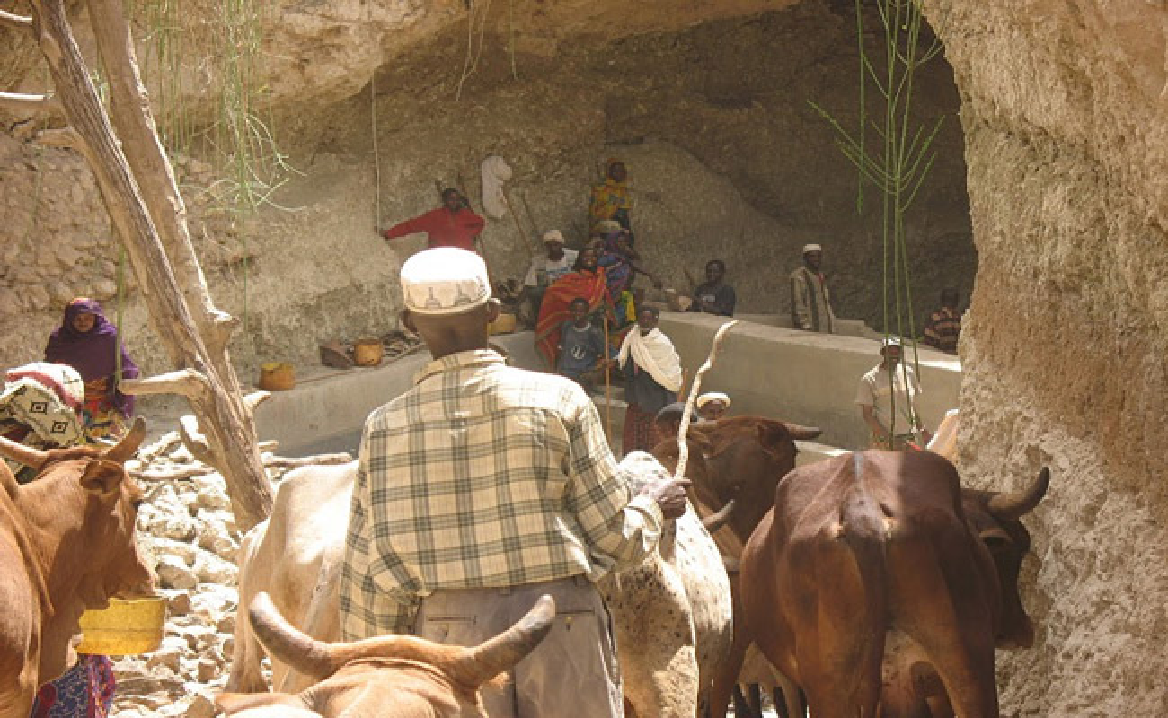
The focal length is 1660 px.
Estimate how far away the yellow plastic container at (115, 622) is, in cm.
555.5
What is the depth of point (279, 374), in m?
13.727
